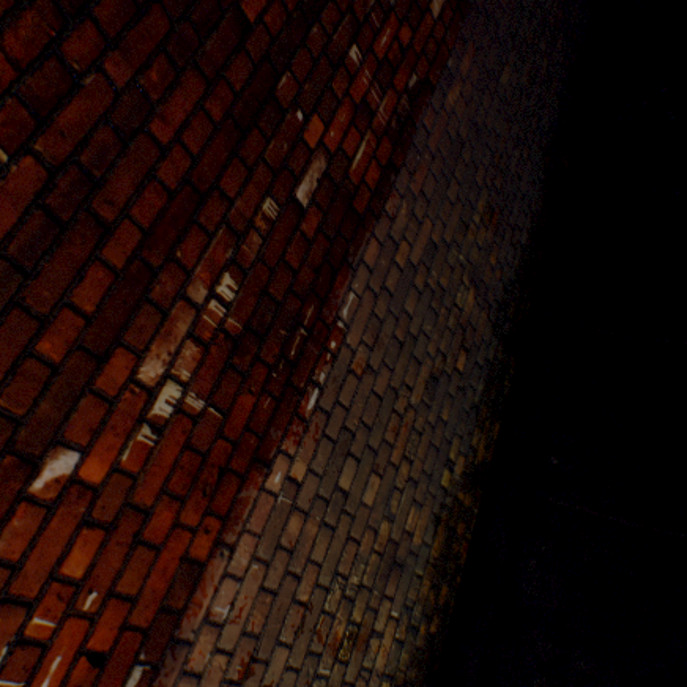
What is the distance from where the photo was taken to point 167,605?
1.53 metres

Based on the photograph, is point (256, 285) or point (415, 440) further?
point (415, 440)

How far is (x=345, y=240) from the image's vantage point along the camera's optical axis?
7.29ft

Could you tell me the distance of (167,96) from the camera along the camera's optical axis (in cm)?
153

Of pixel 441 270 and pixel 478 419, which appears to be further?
pixel 478 419

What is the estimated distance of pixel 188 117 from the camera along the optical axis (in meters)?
1.59

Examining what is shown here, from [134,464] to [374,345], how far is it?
1.21 metres

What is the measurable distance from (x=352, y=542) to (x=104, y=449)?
1.21 meters

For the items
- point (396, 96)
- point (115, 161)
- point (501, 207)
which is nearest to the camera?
point (115, 161)

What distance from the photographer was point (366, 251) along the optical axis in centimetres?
233

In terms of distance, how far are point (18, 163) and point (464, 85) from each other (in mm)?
2613

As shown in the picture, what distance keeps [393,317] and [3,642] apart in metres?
1.88

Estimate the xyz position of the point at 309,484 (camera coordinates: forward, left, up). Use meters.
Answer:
(2.00, 0.14, -0.57)

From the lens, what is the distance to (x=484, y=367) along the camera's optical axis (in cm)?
310

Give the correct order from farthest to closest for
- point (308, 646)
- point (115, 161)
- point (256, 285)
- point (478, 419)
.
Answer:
point (478, 419), point (308, 646), point (256, 285), point (115, 161)

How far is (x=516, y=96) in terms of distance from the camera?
3.57 m

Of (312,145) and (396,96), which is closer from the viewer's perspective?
(312,145)

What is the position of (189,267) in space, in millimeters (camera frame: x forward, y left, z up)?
(1617, 494, 244)

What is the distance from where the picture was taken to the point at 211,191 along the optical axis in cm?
168

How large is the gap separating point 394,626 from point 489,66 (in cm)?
330

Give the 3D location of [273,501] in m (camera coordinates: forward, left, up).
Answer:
(1.87, 0.26, -0.60)

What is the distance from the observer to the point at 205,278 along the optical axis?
1.67 m

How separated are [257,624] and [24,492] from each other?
99 cm
